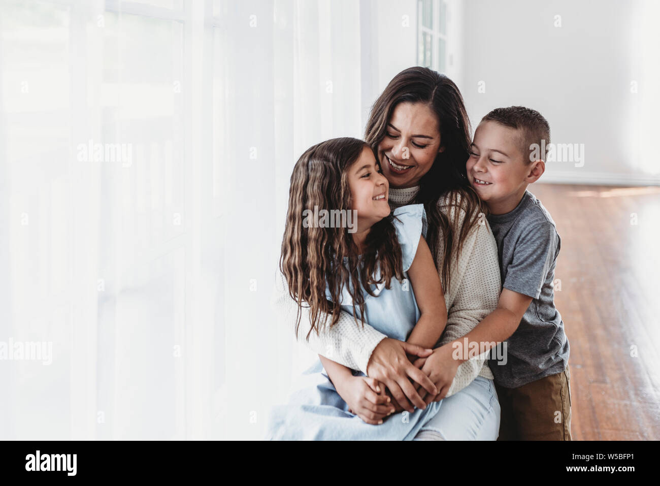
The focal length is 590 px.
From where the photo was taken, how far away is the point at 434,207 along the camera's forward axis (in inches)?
49.3

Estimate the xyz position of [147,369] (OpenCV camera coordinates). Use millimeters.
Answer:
(-369, 257, 1195)

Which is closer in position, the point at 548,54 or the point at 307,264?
the point at 307,264

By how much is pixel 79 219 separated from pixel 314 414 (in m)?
0.56

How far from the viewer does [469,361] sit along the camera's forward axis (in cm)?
116

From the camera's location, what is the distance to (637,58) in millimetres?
6023

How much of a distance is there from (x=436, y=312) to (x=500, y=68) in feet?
19.4

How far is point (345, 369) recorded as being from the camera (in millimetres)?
1182

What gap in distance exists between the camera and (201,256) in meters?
1.32

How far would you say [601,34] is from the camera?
604 cm

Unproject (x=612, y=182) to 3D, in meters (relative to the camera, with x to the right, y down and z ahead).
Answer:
(2.96, -0.64, 6.19)

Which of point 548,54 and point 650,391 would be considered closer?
point 650,391

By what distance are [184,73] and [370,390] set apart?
2.44 ft

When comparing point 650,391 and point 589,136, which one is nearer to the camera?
point 650,391

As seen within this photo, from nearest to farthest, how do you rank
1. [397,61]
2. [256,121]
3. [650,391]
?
[256,121] → [650,391] → [397,61]

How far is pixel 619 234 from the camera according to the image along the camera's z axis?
4.59 metres

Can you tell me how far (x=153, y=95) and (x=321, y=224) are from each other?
410 millimetres

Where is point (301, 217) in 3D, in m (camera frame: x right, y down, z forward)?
(-0.05, -0.05, 1.15)

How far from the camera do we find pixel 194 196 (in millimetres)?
1259

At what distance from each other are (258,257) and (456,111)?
1.96 ft

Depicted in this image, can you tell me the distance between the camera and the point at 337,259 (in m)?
1.16

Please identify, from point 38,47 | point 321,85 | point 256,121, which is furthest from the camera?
point 321,85

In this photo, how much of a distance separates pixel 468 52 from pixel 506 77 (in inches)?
20.3
